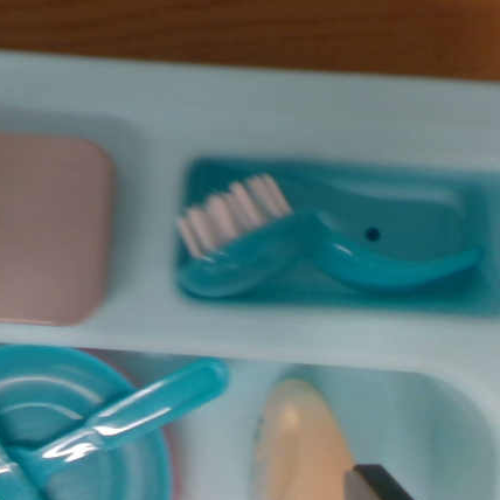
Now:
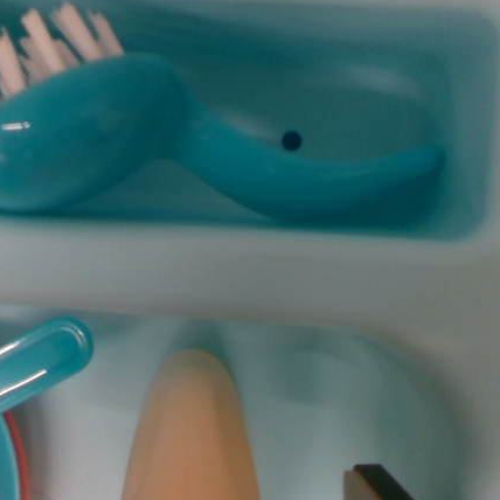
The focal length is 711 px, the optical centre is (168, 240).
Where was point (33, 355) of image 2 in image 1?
[187, 384]
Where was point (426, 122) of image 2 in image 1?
[469, 226]
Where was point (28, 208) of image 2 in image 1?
[219, 296]
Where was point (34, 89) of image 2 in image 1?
[243, 237]
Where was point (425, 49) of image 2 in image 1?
[471, 184]
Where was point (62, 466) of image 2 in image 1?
[196, 465]
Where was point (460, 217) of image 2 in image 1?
[497, 300]
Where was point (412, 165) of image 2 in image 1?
[463, 261]
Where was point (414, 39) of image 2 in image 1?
[464, 180]
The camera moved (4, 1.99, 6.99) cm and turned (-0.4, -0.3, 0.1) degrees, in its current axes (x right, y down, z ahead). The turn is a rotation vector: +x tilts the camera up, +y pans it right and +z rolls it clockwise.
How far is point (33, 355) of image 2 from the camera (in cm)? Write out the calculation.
Match in image 1: (187, 384)
Lens distortion: small
With the camera's turn undone = (187, 384) rotated by (0.4, 0.3, -0.1) degrees = (191, 379)
Parallax in x = 191 - 33 = 158 px
Pixels from centre = 191 - 168 = 23 px
Depth = (focal length × move right - pixels from centre × move ahead) / parallax = (711 × 4 - 23 × 6.99) / 158 = (2844 - 160.77) / 158 = 2683.23 / 158 = 17.0 cm
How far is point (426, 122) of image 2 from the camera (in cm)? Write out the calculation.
Match in image 1: (469, 226)
Lens distortion: small
With the camera's turn undone = (469, 226) rotated by (0.4, 0.3, -0.1) degrees = (473, 220)
Parallax in y = 220 - 122 = 98 px
Pixels from centre = 220 - 240 = -20 px
Depth = (focal length × move down - pixels from centre × move ahead) / parallax = (711 × 1.99 - (-20) × 6.99) / 98 = (1414.89 - (-139.8)) / 98 = 1554.69 / 98 = 15.9 cm
